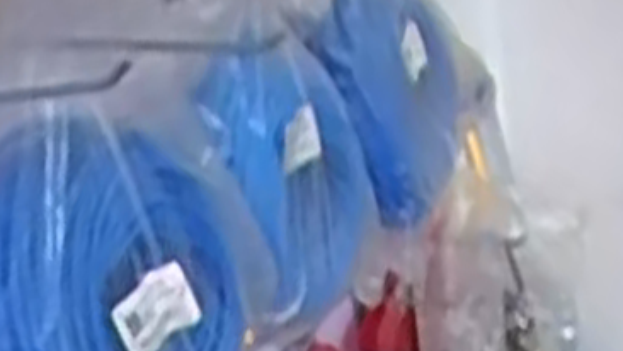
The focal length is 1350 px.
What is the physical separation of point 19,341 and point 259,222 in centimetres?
16.7

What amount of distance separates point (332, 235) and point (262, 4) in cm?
13.8

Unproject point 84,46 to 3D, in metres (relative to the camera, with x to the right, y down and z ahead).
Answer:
(-0.095, -0.054, 0.585)

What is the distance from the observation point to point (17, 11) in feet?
1.88

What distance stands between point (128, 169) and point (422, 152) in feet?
1.05

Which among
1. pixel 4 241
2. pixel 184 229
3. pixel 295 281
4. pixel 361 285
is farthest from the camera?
pixel 361 285

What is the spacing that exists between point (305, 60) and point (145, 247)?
18.0 cm

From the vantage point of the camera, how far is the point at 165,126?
62.1 centimetres

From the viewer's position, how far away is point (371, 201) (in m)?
0.82

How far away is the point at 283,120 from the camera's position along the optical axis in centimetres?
70.9

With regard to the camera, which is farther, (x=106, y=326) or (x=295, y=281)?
(x=295, y=281)

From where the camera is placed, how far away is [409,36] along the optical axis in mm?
858

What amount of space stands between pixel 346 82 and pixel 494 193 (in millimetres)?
266

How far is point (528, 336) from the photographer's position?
1.06m

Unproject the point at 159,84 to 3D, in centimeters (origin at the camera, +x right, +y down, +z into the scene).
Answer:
(-6.8, -4.1, 62.0)

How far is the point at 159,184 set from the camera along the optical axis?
2.014 ft

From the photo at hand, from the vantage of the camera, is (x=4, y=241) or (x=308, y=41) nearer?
(x=4, y=241)

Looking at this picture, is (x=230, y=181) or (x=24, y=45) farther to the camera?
(x=230, y=181)

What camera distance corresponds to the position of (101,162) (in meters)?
0.59

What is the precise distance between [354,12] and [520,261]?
295mm

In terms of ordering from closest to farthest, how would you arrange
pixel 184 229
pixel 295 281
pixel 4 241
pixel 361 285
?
pixel 4 241 < pixel 184 229 < pixel 295 281 < pixel 361 285

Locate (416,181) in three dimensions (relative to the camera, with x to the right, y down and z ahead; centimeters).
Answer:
(6.7, 0.4, 86.6)

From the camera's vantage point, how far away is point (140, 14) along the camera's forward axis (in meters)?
0.63
